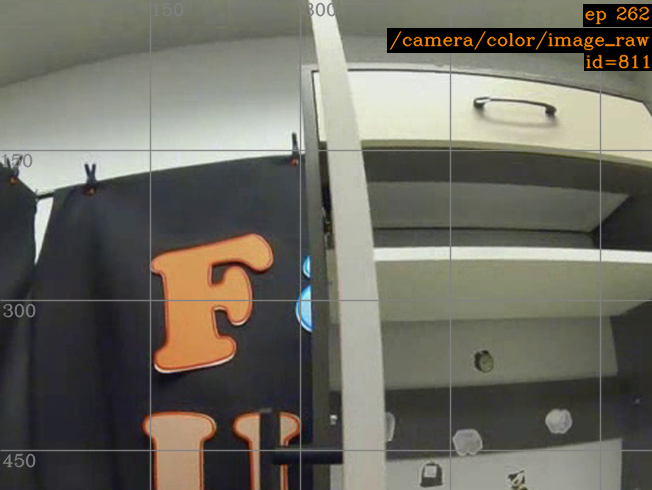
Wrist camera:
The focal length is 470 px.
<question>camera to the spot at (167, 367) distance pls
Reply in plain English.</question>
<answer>The spot at (167, 367) is at a depth of 86.0 centimeters.</answer>
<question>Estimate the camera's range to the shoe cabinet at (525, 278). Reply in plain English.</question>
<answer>The shoe cabinet at (525, 278) is at a depth of 50.8 centimeters.</answer>
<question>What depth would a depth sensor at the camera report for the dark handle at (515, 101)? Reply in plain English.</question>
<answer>Along the camera's viewing axis, the dark handle at (515, 101) is 51.2 centimeters out.</answer>
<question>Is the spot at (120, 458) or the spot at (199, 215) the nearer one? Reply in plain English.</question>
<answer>Depth-wise, of the spot at (120, 458) and the spot at (199, 215), the nearer is the spot at (120, 458).</answer>
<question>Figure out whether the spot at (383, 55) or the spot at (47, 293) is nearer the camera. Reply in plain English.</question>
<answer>Of the spot at (47, 293) and the spot at (383, 55), the shallower in depth is the spot at (47, 293).</answer>
